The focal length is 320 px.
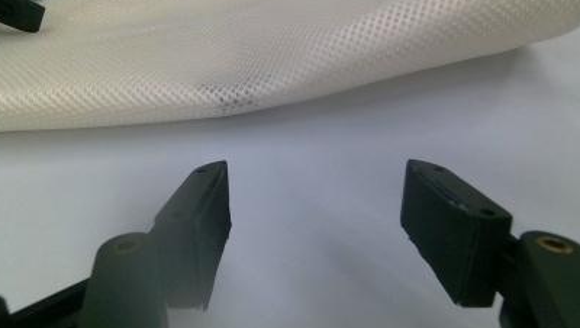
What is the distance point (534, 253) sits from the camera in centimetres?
6.2

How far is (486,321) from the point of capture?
0.12 meters

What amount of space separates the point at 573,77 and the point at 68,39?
0.35 metres

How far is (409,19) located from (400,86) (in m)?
0.05

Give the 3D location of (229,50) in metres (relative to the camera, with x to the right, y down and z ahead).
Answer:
(-0.041, -0.078, 0.214)

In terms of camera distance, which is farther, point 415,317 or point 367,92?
point 367,92

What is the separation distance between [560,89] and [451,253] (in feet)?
0.59

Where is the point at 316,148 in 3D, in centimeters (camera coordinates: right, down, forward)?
(1.5, -0.8, 17.6)

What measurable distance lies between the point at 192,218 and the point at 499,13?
17.4 centimetres

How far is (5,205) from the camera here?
17.2 cm

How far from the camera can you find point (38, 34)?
0.842ft

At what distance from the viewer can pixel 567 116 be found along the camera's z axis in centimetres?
17.6

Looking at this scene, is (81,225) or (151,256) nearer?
(151,256)

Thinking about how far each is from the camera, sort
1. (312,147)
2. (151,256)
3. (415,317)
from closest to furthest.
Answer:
(151,256) → (415,317) → (312,147)

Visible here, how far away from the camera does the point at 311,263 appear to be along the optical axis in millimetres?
141

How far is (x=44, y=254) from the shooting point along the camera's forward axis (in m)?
0.15

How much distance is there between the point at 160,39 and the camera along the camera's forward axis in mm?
233

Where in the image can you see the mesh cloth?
[271, 55]
